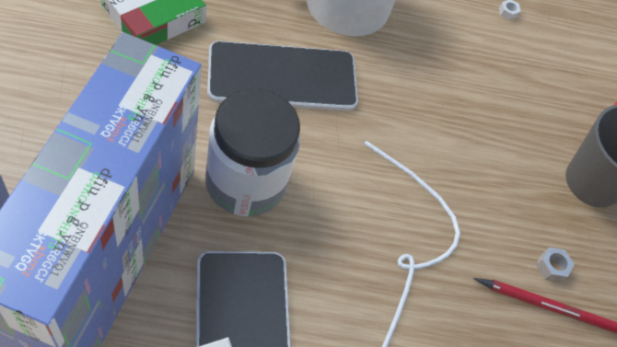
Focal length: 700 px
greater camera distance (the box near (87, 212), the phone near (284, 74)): phone
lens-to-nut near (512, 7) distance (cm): 79.4
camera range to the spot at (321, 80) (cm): 69.3
